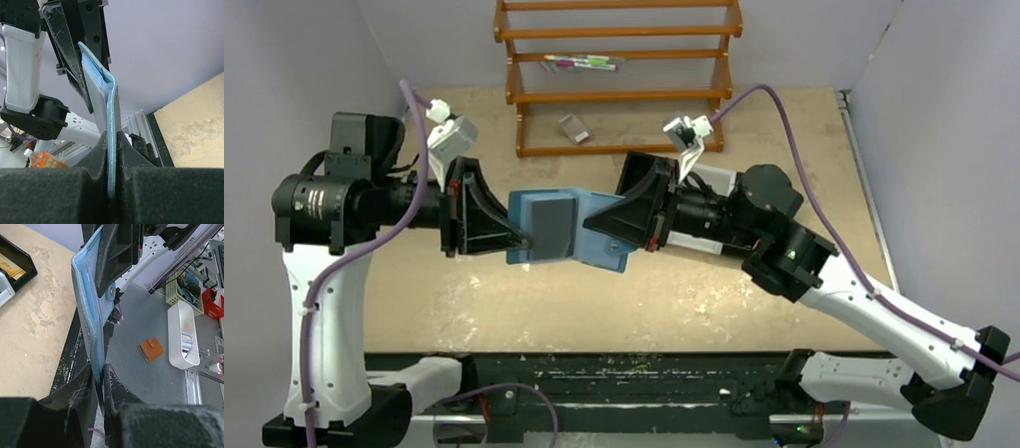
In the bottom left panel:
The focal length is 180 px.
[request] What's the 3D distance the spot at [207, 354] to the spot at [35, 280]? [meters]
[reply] 0.854
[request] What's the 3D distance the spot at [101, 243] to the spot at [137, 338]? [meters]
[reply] 0.610
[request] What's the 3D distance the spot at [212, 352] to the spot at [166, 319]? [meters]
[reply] 0.305
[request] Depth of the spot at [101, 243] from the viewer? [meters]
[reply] 0.164
